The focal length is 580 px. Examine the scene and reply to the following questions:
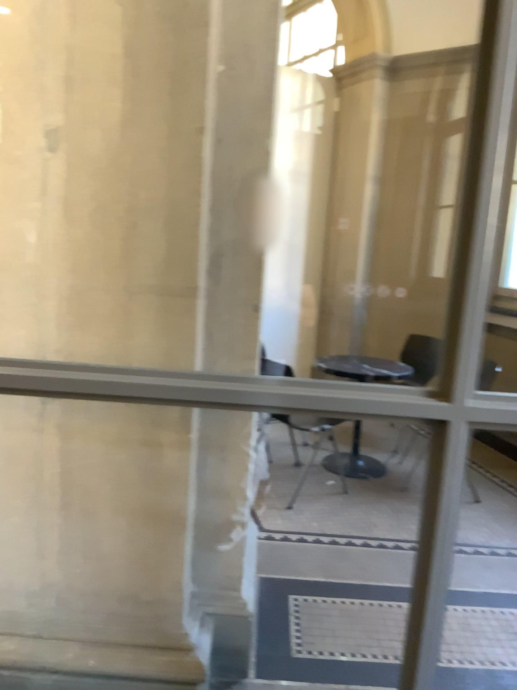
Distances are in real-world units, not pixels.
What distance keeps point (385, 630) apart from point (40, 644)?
1.28 metres

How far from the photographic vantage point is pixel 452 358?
1.29 metres

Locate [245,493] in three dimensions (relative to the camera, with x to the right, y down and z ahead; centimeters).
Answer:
(-5, 50, 195)

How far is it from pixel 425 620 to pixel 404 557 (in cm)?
158

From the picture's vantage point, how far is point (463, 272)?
1259 millimetres

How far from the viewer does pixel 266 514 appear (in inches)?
126

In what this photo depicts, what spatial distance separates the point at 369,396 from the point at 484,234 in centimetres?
42

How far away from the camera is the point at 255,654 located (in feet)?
6.92

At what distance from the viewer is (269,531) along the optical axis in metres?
3.04

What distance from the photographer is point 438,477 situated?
4.24ft

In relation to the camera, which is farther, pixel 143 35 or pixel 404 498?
pixel 404 498

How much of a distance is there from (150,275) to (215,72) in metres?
0.60

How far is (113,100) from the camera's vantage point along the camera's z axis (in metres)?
1.58

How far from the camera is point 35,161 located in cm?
161

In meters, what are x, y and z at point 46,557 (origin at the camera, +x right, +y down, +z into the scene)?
(-0.67, 0.67, 1.82)

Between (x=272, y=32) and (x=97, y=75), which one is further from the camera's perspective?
(x=272, y=32)

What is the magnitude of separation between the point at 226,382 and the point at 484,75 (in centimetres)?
83

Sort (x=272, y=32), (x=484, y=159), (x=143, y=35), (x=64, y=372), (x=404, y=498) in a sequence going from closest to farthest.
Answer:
(x=484, y=159) < (x=64, y=372) < (x=143, y=35) < (x=272, y=32) < (x=404, y=498)

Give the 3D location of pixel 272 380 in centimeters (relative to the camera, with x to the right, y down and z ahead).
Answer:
(3, 8, 132)

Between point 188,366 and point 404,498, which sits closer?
point 188,366

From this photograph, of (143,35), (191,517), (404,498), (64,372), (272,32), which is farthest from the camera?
(404,498)

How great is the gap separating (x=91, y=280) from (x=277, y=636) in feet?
5.00

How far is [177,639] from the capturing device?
1812 mm
